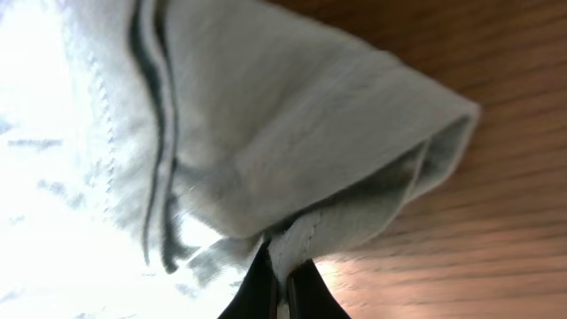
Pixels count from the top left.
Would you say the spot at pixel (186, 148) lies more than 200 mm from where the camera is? No.
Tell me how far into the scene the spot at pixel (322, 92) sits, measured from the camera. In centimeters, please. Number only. 7.2
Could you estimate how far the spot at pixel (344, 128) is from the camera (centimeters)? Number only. 7.4
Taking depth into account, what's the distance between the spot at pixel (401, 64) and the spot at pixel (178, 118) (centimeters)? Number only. 6.0
